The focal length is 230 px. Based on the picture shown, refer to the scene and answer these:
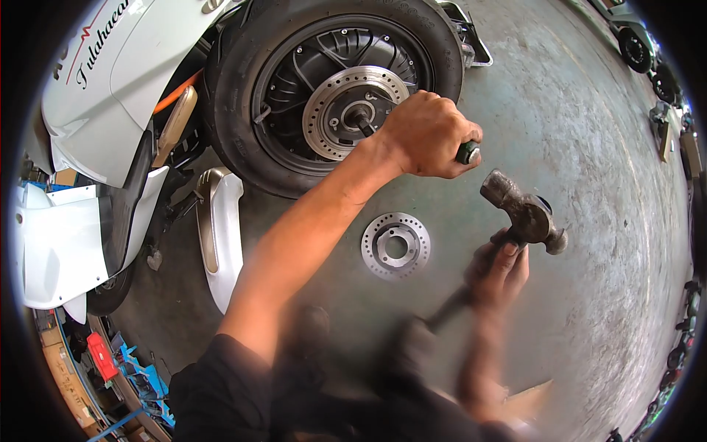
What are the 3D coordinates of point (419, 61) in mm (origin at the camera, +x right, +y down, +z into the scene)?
(99, -292, 304)

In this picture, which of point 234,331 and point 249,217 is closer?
point 234,331

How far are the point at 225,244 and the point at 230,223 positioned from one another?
0.06 m

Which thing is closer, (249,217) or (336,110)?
(336,110)

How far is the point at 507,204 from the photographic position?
19.3 cm

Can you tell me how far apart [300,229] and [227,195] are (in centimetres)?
48.5

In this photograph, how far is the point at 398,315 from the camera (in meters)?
0.57

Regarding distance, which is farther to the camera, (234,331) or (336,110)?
(336,110)

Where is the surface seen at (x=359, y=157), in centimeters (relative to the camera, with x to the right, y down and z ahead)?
(-0.4, -7.4, 22.7)

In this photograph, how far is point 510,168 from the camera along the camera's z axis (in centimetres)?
53.9

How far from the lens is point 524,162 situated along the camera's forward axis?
532 mm

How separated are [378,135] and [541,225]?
18.9 centimetres

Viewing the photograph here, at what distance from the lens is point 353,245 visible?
584 mm

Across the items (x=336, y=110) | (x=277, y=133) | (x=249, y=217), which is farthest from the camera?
(x=249, y=217)

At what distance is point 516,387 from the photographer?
0.49m

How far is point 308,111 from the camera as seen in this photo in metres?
0.28

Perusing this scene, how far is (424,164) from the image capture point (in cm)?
21.4

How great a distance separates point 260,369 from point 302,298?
0.44 meters

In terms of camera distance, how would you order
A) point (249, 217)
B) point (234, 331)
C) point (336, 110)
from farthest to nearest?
point (249, 217) > point (336, 110) > point (234, 331)

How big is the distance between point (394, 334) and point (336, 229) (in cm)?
45.4

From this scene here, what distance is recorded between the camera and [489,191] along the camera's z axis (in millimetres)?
202

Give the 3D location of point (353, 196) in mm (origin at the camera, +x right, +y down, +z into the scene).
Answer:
(-9, -34, 228)

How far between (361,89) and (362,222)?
0.35 metres
